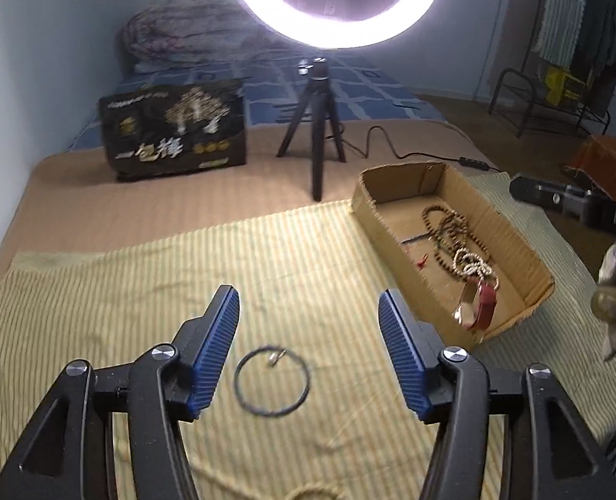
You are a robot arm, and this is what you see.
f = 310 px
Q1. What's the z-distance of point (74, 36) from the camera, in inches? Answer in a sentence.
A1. The range from the camera to point (74, 36) is 18.7 inches.

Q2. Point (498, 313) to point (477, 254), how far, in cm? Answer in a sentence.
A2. Point (498, 313) and point (477, 254) sit about 9.7 centimeters from each other.

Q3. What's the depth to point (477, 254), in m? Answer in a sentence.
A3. Along the camera's viewing axis, point (477, 254) is 0.388 meters out.

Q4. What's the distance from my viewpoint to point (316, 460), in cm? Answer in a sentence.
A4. The distance between the lens and point (316, 460) is 22.5 centimeters.

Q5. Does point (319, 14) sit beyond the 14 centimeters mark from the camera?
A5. yes

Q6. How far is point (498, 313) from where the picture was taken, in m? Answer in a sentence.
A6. The range from the camera to point (498, 313) is 0.324 meters.

